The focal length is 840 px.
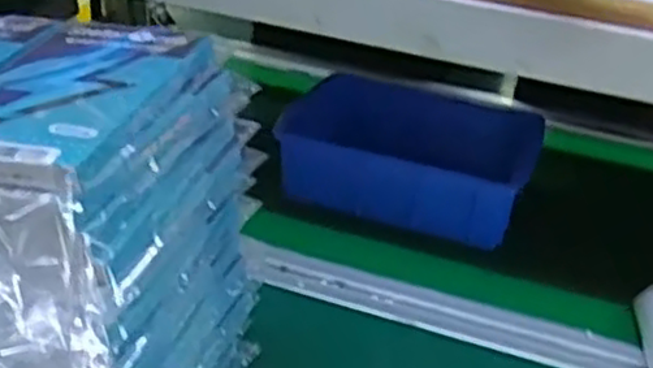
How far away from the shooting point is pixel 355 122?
725mm

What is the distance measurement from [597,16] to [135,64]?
9.82 inches

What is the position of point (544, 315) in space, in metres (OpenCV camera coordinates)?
(0.160, 0.096, 0.603)

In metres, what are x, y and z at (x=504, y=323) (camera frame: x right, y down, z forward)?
(0.124, 0.097, 0.576)

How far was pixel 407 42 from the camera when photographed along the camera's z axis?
0.52 meters

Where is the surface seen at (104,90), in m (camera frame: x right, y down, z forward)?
(-0.095, -0.040, 0.376)

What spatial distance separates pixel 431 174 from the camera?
636 mm

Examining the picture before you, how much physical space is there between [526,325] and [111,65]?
0.33 metres

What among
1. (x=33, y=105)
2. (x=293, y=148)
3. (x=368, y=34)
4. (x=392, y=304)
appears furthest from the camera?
(x=293, y=148)

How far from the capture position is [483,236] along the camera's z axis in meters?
0.64

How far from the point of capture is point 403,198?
0.65 meters

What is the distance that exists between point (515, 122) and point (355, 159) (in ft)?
0.47

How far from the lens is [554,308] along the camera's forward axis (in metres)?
0.60

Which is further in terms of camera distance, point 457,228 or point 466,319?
point 457,228

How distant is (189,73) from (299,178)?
0.29m

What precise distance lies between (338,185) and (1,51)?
0.985 feet

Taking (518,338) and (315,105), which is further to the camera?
(315,105)

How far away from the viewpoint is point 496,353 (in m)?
0.55

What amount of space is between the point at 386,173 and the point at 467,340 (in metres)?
0.15

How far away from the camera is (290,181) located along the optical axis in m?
0.68

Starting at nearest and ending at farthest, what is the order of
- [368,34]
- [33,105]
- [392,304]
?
[33,105] → [368,34] → [392,304]

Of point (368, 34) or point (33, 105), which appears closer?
point (33, 105)

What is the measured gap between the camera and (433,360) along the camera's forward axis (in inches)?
21.40
